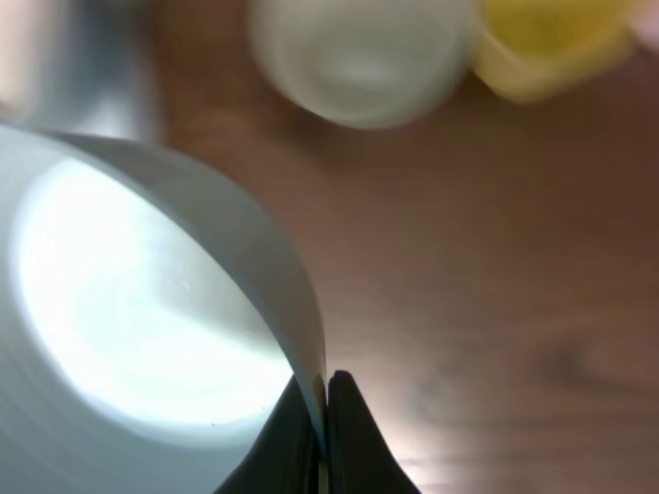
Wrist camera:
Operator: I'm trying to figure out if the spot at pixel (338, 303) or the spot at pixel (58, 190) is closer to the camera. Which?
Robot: the spot at pixel (58, 190)
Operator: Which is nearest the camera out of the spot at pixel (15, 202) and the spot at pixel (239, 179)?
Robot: the spot at pixel (15, 202)
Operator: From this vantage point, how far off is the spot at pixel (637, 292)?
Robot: approx. 27.4 cm
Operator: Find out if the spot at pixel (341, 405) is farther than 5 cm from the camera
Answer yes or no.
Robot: yes
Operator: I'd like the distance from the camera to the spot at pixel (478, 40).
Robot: approx. 27.5 cm
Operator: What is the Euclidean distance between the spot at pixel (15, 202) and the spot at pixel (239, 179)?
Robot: approx. 19.8 cm
